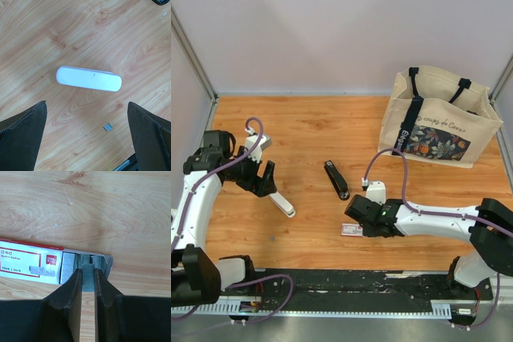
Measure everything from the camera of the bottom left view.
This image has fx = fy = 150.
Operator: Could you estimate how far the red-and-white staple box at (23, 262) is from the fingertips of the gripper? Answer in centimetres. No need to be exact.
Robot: Around 6 centimetres.
